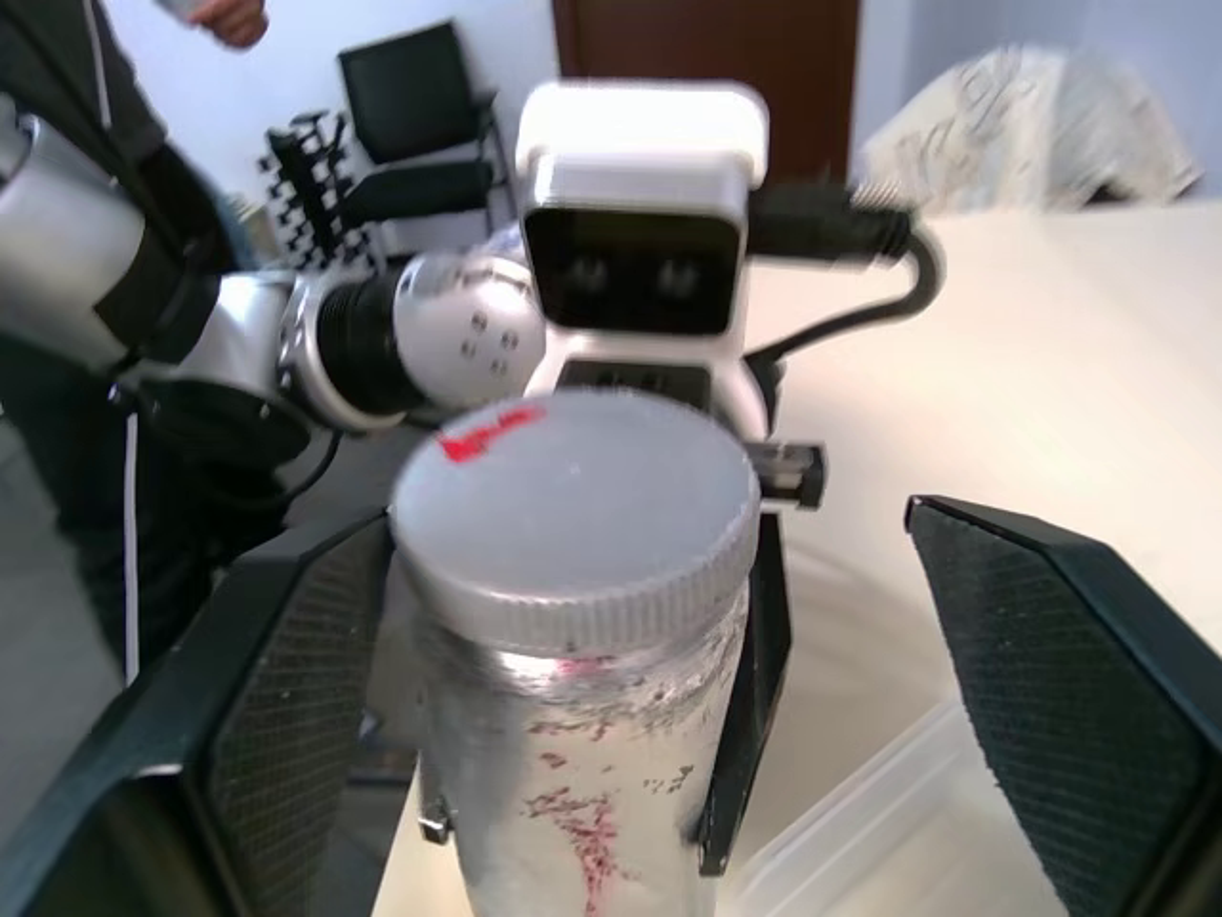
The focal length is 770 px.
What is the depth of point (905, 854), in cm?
24.0
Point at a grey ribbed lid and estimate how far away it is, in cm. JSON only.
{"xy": [569, 524], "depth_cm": 9.2}
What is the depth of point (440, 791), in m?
0.118
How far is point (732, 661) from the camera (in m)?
0.102
